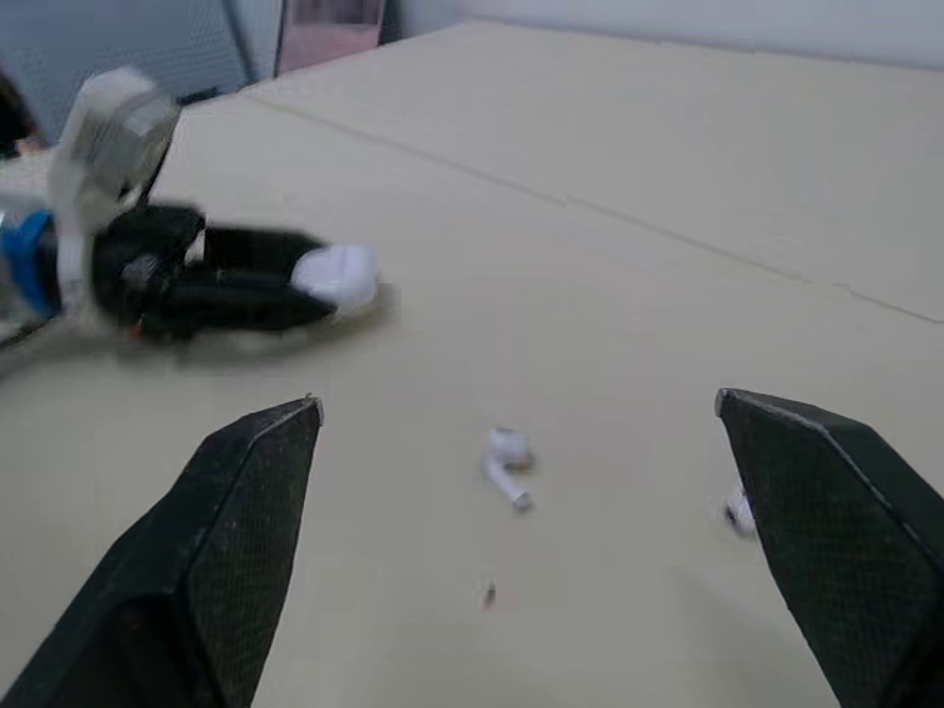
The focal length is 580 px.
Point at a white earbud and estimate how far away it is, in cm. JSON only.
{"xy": [509, 450], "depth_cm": 20.7}
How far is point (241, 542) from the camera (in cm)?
6.7
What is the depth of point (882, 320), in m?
0.255
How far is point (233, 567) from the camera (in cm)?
6.5
